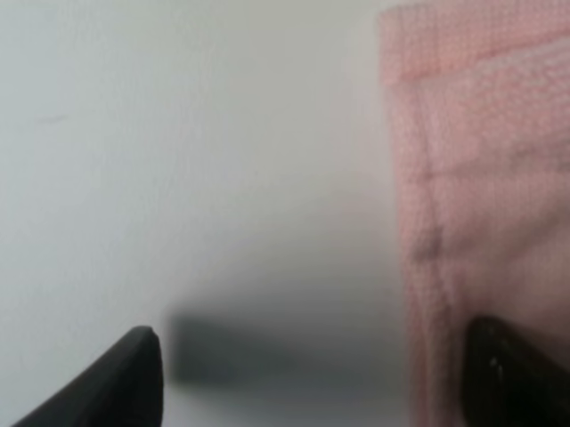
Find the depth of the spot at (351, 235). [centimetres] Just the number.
11.1
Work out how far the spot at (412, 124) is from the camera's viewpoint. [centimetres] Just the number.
10.2
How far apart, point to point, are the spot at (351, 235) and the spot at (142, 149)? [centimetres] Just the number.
4.6
